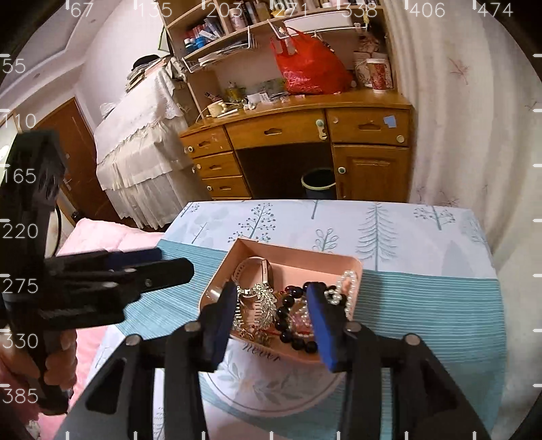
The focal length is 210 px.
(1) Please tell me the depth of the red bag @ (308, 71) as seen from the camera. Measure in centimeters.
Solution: 68.3
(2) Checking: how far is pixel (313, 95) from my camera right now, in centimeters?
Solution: 81.3
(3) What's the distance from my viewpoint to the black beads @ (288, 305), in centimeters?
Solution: 23.4
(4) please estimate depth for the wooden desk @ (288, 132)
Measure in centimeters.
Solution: 82.0
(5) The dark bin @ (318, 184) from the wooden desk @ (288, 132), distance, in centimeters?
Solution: 44.9
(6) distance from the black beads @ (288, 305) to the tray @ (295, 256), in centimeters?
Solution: 6.5
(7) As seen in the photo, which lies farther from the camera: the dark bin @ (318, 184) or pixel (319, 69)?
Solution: dark bin @ (318, 184)
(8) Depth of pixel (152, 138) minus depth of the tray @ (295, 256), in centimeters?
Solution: 76.2
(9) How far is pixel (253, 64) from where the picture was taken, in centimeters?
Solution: 102.3
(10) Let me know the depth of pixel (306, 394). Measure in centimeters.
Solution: 17.1
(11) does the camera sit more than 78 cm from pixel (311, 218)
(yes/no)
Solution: no
